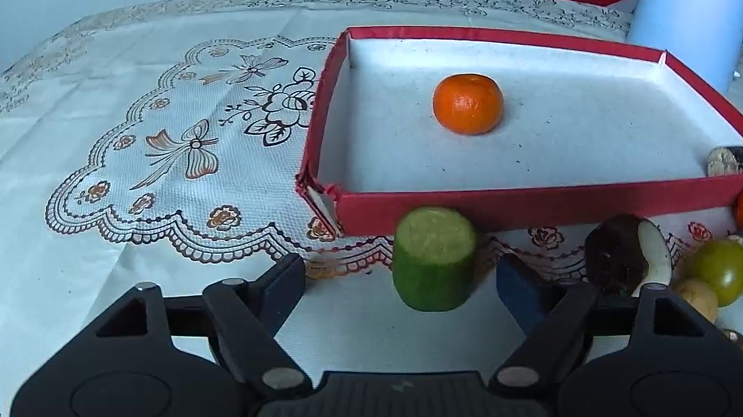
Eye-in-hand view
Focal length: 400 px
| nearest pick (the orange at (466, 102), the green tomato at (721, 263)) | green tomato |
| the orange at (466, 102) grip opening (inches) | 1.7 |
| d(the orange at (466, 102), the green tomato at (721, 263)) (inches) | 6.6 |
